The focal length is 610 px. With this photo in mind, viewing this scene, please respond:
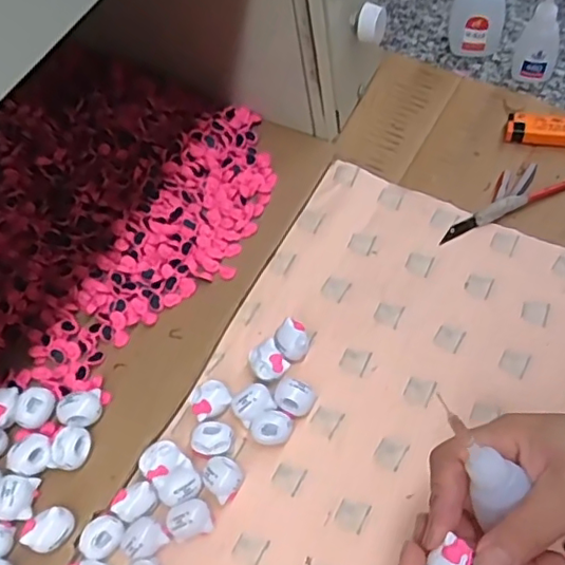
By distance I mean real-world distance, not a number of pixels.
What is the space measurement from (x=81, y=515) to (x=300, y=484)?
0.414ft

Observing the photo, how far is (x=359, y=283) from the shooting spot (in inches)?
16.96

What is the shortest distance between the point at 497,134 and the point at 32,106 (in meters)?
0.359

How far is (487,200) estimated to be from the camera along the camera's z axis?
45.1 cm

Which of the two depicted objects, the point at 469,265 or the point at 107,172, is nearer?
the point at 469,265

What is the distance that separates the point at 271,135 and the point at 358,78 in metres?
0.088

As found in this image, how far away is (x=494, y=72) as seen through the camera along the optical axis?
1.708ft

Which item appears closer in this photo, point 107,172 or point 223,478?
point 223,478

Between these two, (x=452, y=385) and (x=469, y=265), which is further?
(x=469, y=265)

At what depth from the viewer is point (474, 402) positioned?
0.367 m

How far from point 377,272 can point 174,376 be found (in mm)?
155

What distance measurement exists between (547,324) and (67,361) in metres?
0.315

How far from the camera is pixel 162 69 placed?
503 millimetres

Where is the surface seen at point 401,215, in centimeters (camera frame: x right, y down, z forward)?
(8.8, -4.8, 45.3)

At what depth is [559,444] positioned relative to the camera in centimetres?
25.7

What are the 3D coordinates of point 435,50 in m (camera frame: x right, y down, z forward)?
(0.134, -0.199, 0.548)

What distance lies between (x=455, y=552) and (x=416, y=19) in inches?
18.75

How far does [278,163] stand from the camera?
474mm

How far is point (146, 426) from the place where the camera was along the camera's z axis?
0.382m

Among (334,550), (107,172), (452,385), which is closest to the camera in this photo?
(334,550)

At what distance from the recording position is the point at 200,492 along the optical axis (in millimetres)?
354

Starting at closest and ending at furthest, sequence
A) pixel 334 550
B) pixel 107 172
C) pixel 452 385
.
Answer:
pixel 334 550 < pixel 452 385 < pixel 107 172

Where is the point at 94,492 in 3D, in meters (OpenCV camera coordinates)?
(-0.109, 0.124, 0.362)
